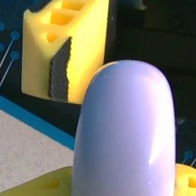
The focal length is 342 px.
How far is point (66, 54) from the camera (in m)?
0.12
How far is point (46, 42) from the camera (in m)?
0.12
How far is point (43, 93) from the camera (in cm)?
11.5
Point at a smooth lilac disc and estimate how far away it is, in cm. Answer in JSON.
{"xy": [122, 163], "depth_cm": 5.8}
